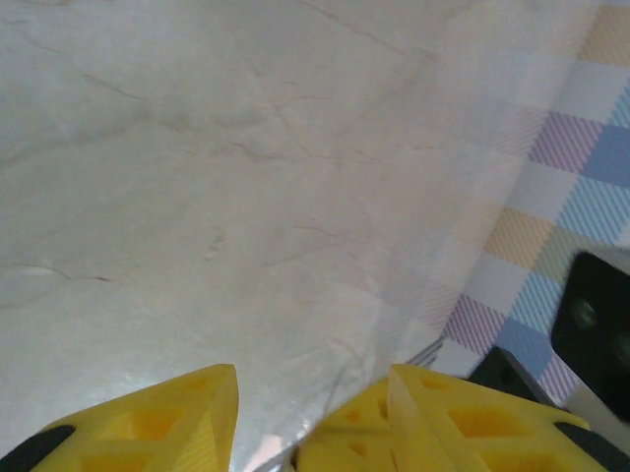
What is the Euclidean distance between the surface at 547,286 and the surface at 215,310? No need to be exact.
Somewhere around 665 millimetres.
distance from camera to the surface at 541,50? No need to be exact.
It's about 392 millimetres away.
Who is nearer to the camera, the surface at 547,286 or the surface at 503,69?
The surface at 503,69, I think.
nearer the camera? the surface at 215,310 or the surface at 164,106
The closer one is the surface at 164,106.
The surface at 119,183 — depth? No need to be exact.
Around 99 millimetres.
Find the depth of the surface at 590,322. No need to be exact.
122 millimetres.
